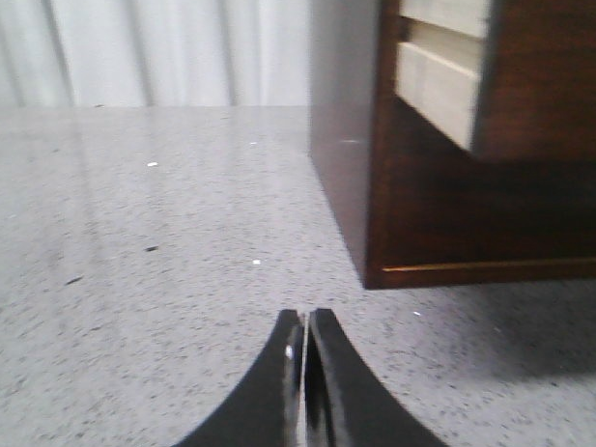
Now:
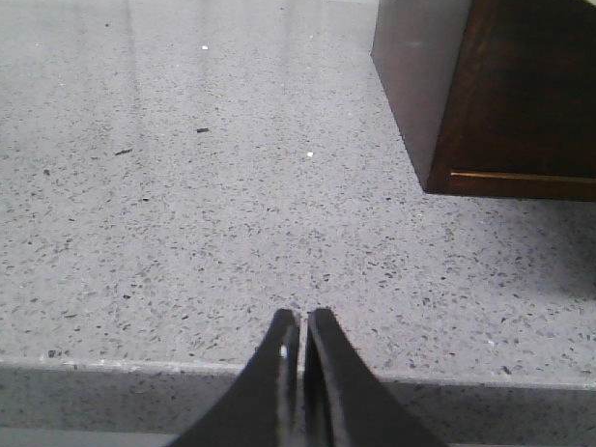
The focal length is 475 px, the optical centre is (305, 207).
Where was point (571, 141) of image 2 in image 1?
[483, 232]
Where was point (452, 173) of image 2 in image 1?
[385, 269]
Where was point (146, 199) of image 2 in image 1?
[97, 328]
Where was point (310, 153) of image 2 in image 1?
[256, 261]
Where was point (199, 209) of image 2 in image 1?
[150, 333]
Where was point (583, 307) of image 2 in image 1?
[514, 391]
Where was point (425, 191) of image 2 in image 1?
[365, 288]
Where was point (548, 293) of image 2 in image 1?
[481, 379]
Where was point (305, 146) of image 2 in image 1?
[251, 254]
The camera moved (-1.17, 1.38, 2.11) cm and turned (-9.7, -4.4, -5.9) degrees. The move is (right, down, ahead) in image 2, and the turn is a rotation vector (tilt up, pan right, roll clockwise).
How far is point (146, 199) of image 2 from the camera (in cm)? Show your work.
Same point in image 1: (97, 328)
Lens distortion: small
With the camera's turn undone = (97, 328) rotated by (9.7, 4.4, 5.9) degrees = (137, 224)
Disparity in y = 224 − 199 = 25 px
Pixels from centre = 224 − 207 = 17 px
Depth = (focal length × move down − pixels from centre × move ahead) ÷ disparity = (475 × 1.38 − 17 × 2.11) ÷ 25 = (655.5 − 35.87) ÷ 25 = 619.63 ÷ 25 = 24.8 cm
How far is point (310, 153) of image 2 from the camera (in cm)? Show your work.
Same point in image 1: (256, 261)
Lens distortion: small
With the camera's turn undone = (256, 261) rotated by (9.7, 4.4, 5.9) degrees = (292, 177)
Disparity in y = 177 − 153 = 24 px
Pixels from centre = 177 − 207 = -30 px
Depth = (focal length × move down − pixels from centre × move ahead) ÷ disparity = (475 × 1.38 − (-30) × 2.11) ÷ 24 = (655.5 − (-63.3)) ÷ 24 = 718.8 ÷ 24 = 29.9 cm
